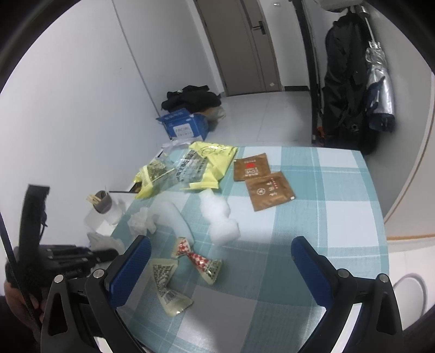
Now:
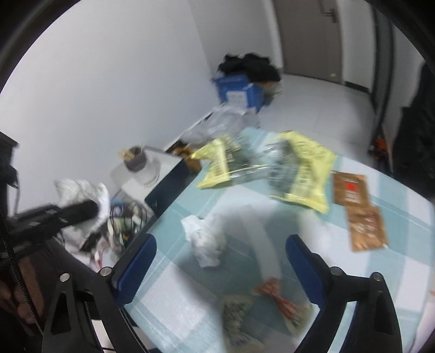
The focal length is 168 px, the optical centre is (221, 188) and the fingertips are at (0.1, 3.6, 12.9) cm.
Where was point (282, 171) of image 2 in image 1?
[185, 170]
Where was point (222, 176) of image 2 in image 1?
[148, 185]
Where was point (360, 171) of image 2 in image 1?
[261, 151]
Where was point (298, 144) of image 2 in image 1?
[203, 149]
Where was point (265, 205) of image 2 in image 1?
[180, 198]
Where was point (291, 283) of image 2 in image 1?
[201, 243]
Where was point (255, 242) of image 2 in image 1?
[173, 222]
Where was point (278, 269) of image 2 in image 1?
[188, 234]
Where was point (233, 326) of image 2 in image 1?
[162, 284]
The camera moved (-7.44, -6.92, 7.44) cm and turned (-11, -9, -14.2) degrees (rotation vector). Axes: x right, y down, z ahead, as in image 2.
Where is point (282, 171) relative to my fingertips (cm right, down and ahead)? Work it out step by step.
Same point in image 1: (185, 170)
Lens distortion: small
Without the rotation = (185, 170) rotated by (11, 9, 14.2) degrees = (220, 132)
Shift in x = 220 - 282 = -62 px
Pixels from centre = 220 - 221 = -1 px
Depth = (focal length * move right - pixels from centre * move ahead) / shift = (168 * (-7.44) - (-1) * 7.44) / (-62) = (-1249.92 - (-7.44)) / (-62) = -1242.48 / (-62) = 20.0 cm
Right of the camera: about 7.6 cm
Down from the camera: about -2.1 cm
From the fingertips = (right, down, depth) - fingertips = (7.6, -2.1, 20.0) - (0.1, 3.6, 12.9) = (7.5, -5.7, 7.1) cm
Between the fingers? no
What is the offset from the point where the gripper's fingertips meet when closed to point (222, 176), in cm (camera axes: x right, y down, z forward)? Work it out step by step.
Same point in image 1: (148, 185)
Lens distortion: too large to triangulate
Estimated depth: about 20.1 cm
Right of the camera = (x - centre x) * depth / focal length = (222 - 221) * 20.1 / 168 = 0.1 cm
Down from the camera = (y - centre y) * depth / focal length = (176 - 188) * 20.1 / 168 = -1.4 cm
From the fingertips = (right, down, depth) - fingertips = (0.1, -1.4, 20.1) - (0.1, 3.6, 12.9) = (0.0, -5.0, 7.2) cm
Between the fingers? no
